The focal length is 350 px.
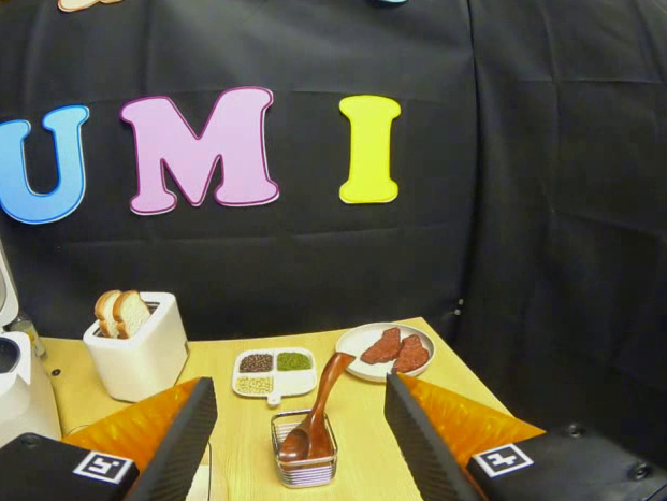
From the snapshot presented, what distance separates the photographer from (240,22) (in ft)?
2.11

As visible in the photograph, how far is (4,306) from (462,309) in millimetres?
1184

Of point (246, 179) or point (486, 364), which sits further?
point (486, 364)

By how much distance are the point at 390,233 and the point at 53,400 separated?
87.9 cm

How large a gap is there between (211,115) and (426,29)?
0.66 m

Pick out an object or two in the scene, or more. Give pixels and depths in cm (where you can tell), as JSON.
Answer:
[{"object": "round white plate", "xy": [359, 343], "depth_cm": 71.4}, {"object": "clear ribbed chopstick holder", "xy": [305, 469]}, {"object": "brown wooden spoon", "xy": [318, 415], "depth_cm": 39.8}, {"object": "white square toaster", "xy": [139, 355], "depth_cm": 47.5}, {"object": "white container", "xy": [204, 495]}, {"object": "small white divided dish", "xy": [272, 371], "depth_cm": 62.3}]

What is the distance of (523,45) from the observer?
2.143 ft

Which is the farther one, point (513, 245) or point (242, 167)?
point (513, 245)

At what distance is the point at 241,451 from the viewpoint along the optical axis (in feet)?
1.39

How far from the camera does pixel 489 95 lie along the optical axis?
2.682ft

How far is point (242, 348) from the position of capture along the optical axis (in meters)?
0.72

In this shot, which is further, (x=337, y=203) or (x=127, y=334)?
(x=337, y=203)

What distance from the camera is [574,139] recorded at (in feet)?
2.02

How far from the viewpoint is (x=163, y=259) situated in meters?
0.77

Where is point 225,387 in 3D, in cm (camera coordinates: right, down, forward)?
(-19.5, 29.6, 58.2)

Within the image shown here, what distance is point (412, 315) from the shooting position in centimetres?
99.6

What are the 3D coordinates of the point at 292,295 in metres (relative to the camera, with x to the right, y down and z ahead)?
(-0.102, 0.130, 0.876)

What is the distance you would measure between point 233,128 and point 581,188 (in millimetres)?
822
